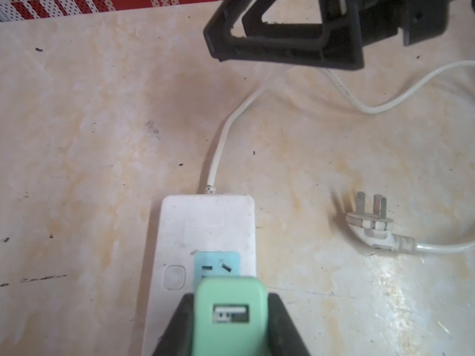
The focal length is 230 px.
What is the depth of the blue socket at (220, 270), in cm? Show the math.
Real size: about 3.4 cm
Opposite edges: (194, 270), (240, 271)
Size in pixels = sqrt((240 - 194)^2 + (271 - 270)^2) = 46 px
Depth = focal length * real size / size in pixels = 230 * 3.4 / 46 = 17.0 cm
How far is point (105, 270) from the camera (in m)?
0.207
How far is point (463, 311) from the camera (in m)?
0.175
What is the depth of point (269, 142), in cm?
24.2
